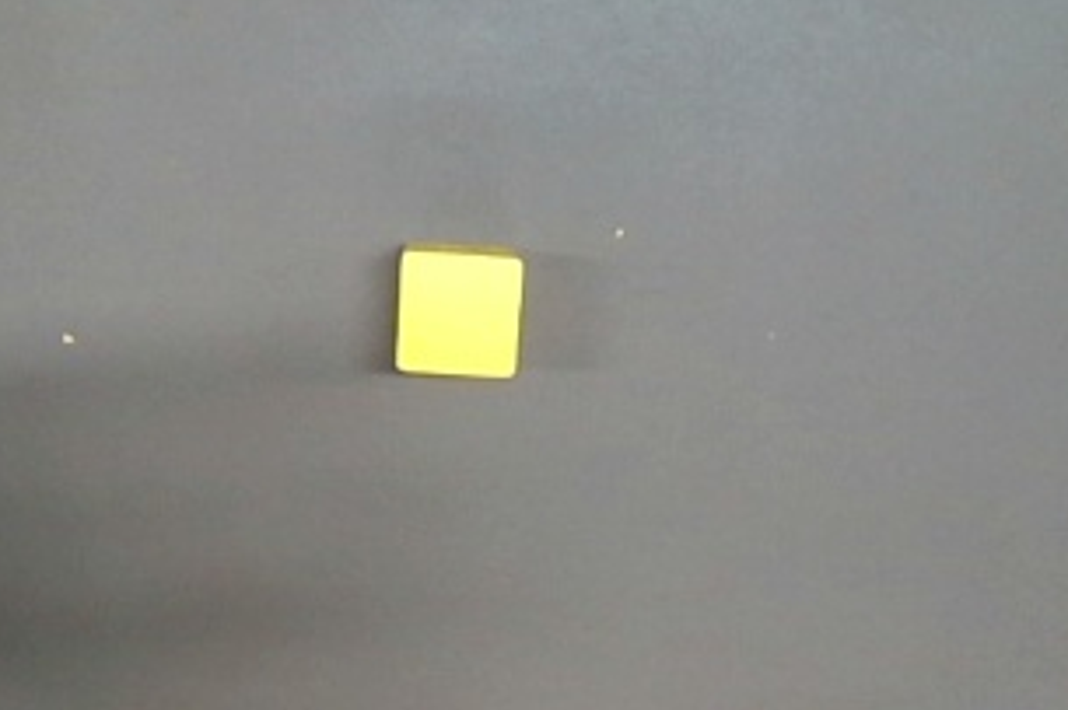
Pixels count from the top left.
Query: Let's figure out how wide the yellow block is. Measure in mm.
Result: 49 mm
